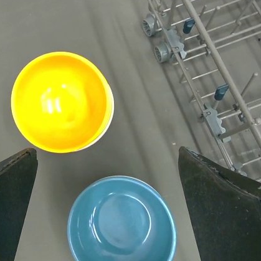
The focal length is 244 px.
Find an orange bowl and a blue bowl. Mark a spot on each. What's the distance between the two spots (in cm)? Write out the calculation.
Orange bowl: at (61, 102), depth ≈ 29.8 cm
Blue bowl: at (121, 224), depth ≈ 29.4 cm
Difference in the image plane ≈ 16.5 cm
Depth difference = 29.8 - 29.4 = 0.4 cm
Total distance = √(difference in the image plane² + depth difference²) = √(16.5² + 0.4²) = 16.5 cm
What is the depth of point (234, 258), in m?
0.082
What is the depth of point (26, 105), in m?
0.284
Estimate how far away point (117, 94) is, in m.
0.368
